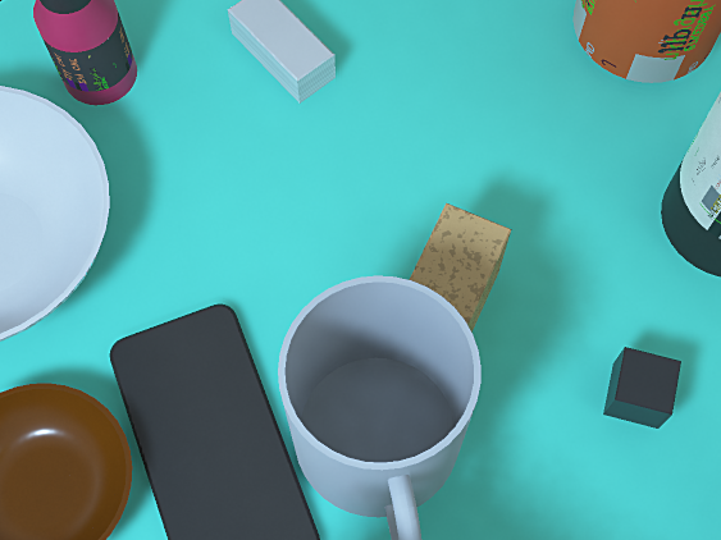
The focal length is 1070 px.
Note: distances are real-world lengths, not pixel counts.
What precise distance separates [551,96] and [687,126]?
82 mm

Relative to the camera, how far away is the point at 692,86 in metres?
0.643

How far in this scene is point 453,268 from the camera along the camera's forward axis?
53.3 centimetres

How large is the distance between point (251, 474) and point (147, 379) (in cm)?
7.6

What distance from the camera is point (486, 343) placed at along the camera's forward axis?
0.579 metres

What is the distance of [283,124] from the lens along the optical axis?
63.3 centimetres

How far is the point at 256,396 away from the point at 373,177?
148 mm

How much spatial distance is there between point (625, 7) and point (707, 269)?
5.98 inches

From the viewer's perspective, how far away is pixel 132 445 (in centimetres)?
55.8

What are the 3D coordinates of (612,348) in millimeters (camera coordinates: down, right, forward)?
(43, 137, 577)

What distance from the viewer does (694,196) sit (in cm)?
55.4

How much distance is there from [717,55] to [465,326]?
298 mm

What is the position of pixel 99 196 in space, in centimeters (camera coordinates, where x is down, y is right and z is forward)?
(-4.0, -14.1, 57.8)

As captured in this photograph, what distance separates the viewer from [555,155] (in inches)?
24.58

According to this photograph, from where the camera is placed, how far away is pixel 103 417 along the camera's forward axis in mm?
541

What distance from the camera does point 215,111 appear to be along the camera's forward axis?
2.089 feet

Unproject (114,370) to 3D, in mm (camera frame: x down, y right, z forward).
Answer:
(53, -130, 566)

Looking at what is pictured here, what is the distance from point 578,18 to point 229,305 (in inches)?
10.64
